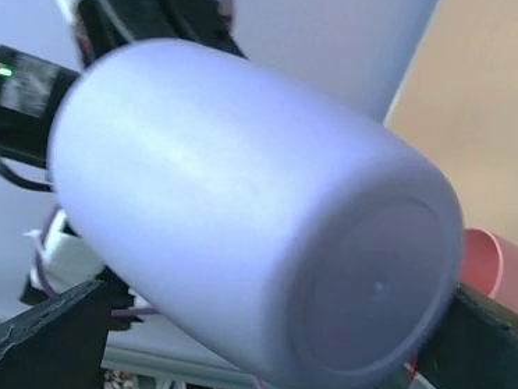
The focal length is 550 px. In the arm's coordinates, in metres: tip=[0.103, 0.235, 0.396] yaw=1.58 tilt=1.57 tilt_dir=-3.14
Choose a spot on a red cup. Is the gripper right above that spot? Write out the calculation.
Red cup: at (499, 269)
Going straight down, the gripper lands at: (267, 289)
Error right in the image: about -0.103 m (as if seen from straight overhead; perspective puts the point's pixel right of the landing spot)
Error up in the image: about 0.164 m
Image right, in the arm's axes = (cos(yaw), sin(yaw)) = (cos(1.58), sin(1.58)) = (-0.009, 1.000)
Image up, in the arm's axes = (-sin(yaw), cos(yaw)) = (-1.000, -0.009)
Move = error right * image right + error up * image up = -0.103 * (-0.009, 1.000) + 0.164 * (-1.000, -0.009) = (-0.163, -0.104) m
Target = tip + move = (0.103, 0.235) + (-0.163, -0.104) = (-0.060, 0.131) m
Length of the move = sqrt((-0.163)^2 + (-0.104)^2) = 0.193 m
Lined up (within 0.02 m)? 0.193 >= 0.02, so no
